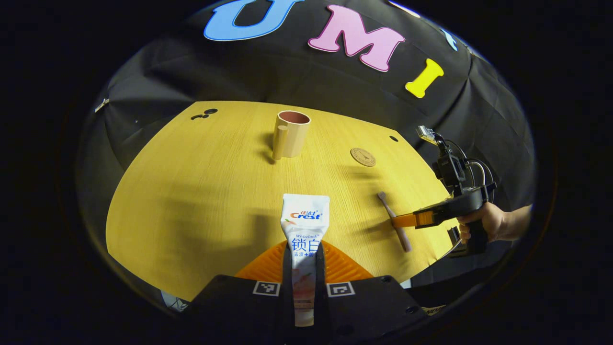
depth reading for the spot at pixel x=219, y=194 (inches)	9.7
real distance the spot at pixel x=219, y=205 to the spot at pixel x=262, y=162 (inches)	5.8
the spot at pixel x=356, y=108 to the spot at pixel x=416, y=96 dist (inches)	14.1
